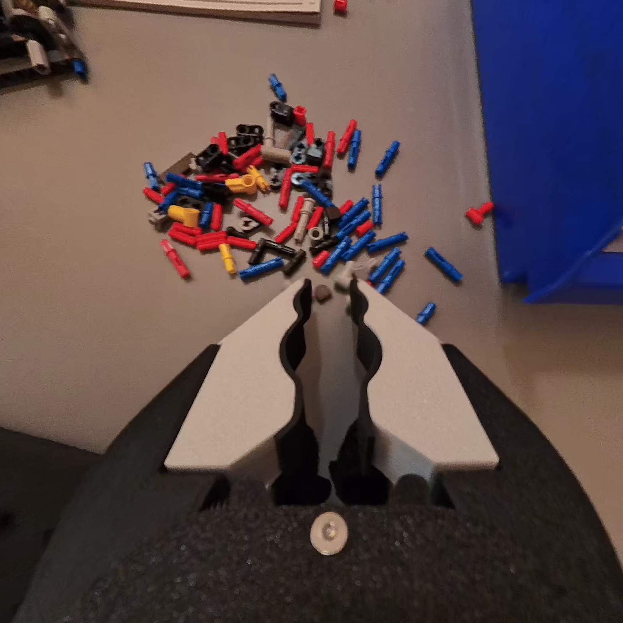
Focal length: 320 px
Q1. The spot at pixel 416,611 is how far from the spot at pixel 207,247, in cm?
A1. 16.7 centimeters.

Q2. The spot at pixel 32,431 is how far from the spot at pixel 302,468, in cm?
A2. 12.7 centimeters.

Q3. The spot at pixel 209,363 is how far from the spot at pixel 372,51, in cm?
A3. 23.1 centimeters.

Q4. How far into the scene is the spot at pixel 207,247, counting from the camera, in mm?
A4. 174 millimeters.

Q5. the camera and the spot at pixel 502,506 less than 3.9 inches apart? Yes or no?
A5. Yes.

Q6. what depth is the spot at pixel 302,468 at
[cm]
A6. 14.8 centimeters.

